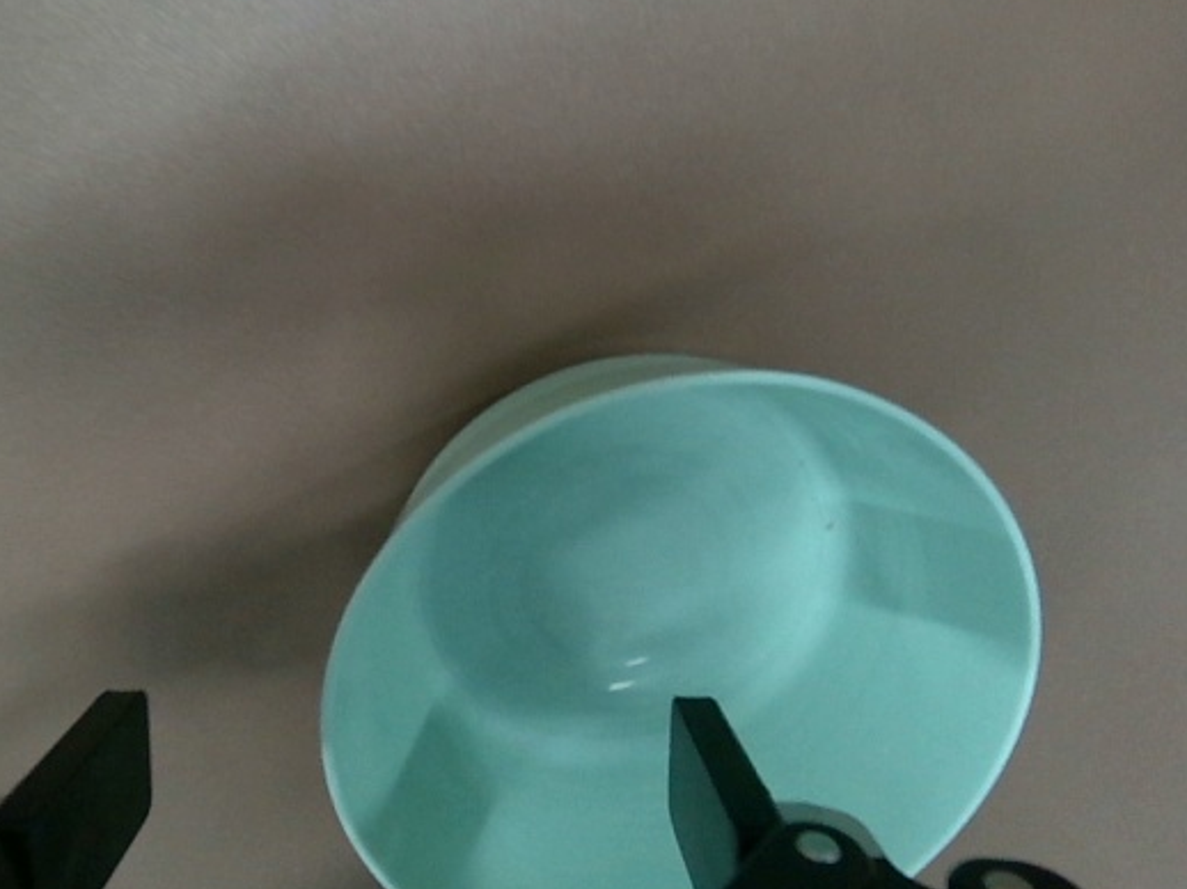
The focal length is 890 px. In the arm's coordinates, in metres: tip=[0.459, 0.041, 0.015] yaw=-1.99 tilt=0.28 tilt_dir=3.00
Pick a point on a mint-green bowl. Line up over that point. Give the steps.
Mint-green bowl: at (654, 528)
Where the gripper would land: (412, 662)
Gap right in the image ≈ 0.051 m
Gap up in the image ≈ 0.020 m
Image right, in the arm's axes = (cos(yaw), sin(yaw)) = (cos(-1.99), sin(-1.99)) = (-0.407, -0.913)
Image up, in the arm's axes = (-sin(yaw), cos(yaw)) = (0.913, -0.407)
Move = gap right × image right + gap up × image up = 0.051 × (-0.407, -0.913) + 0.020 × (0.913, -0.407) = (-0.002, -0.055) m
New position = tip + move = (0.459, 0.041) + (-0.002, -0.055) = (0.457, -0.014) m
Length of the move = √((-0.002)² + (-0.055)²) = 0.055 m
Lined up before the move (within 0.02 m)? 0.055 ≥ 0.02, so no
